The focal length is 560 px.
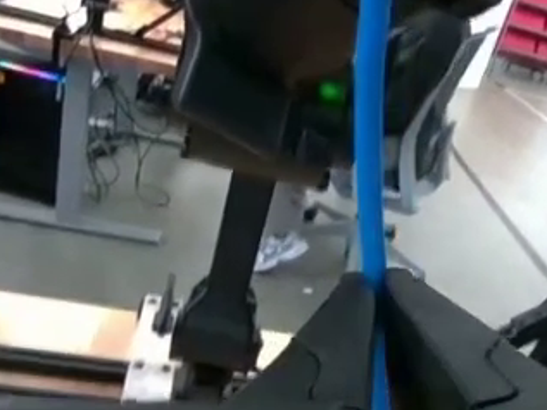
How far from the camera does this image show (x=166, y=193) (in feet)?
8.701

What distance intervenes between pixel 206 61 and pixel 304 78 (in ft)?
0.097

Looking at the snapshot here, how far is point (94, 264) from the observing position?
82.50 inches

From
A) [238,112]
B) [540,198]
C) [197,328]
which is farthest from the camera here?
[540,198]

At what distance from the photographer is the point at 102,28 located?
6.403 ft

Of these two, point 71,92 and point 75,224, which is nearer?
point 71,92

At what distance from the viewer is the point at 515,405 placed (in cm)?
5.5

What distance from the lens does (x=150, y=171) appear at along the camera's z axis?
2.821 m

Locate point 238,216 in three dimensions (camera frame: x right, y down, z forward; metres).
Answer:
(-0.030, 0.010, 0.508)

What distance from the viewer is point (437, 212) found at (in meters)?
3.134

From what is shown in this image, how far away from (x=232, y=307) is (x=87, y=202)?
2.039m

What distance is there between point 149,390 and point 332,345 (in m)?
0.592

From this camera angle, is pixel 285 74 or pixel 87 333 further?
pixel 87 333

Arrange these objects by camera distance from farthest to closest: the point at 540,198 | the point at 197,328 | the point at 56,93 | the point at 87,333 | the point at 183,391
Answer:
the point at 540,198
the point at 56,93
the point at 87,333
the point at 183,391
the point at 197,328

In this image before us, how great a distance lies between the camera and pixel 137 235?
229.0 centimetres

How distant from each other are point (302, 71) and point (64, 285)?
196.5cm

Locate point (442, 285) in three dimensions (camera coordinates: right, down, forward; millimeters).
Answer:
(767, 363, 2479)

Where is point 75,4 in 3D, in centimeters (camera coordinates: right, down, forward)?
(-75.2, -76.7, 217.8)

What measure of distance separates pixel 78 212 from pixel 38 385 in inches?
68.10

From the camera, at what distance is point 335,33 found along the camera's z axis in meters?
0.146

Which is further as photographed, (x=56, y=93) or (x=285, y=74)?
(x=56, y=93)

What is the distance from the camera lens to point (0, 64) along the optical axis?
6.945ft

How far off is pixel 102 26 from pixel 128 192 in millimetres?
838
